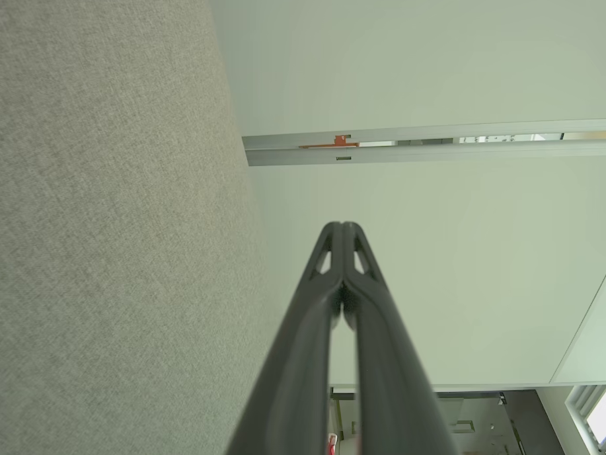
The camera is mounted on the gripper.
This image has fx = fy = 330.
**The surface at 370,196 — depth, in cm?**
The distance from the camera to the surface at 370,196 is 79.4 cm.

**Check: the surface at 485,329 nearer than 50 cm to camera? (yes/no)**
no

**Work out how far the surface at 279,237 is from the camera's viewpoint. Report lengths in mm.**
The camera is separated from the surface at 279,237 by 903 mm.

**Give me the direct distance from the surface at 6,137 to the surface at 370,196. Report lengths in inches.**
A straight line from the surface at 6,137 to the surface at 370,196 would be 28.2 in long.

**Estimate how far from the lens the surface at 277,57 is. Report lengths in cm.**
Looking through the camera, the surface at 277,57 is about 64.2 cm away.

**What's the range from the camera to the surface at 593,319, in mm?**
From the viewpoint of this photo, the surface at 593,319 is 958 mm away.

